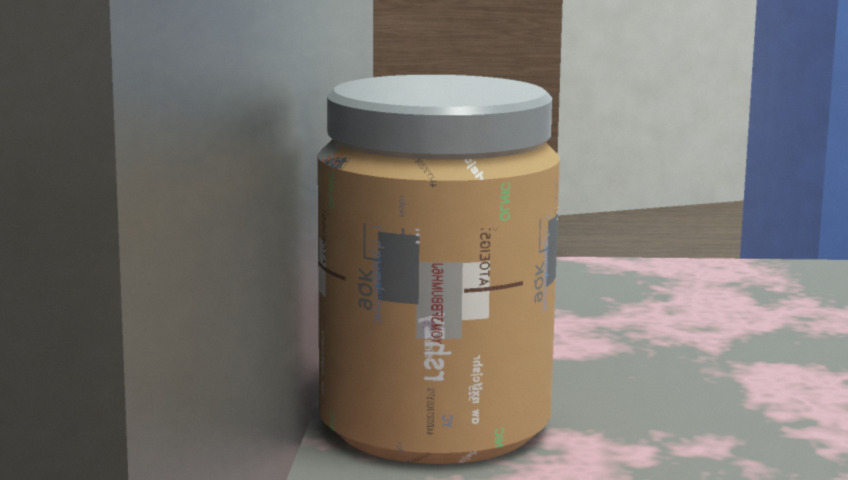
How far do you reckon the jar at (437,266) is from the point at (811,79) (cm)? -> around 139.0 centimetres
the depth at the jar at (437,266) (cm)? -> around 42.9 centimetres
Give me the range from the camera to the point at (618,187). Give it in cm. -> around 378.0 centimetres
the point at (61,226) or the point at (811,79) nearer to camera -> the point at (61,226)
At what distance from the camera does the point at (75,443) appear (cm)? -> around 26.0 centimetres
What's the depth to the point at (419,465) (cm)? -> around 44.9 centimetres
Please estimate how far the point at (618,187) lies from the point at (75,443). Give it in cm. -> around 356.6 centimetres
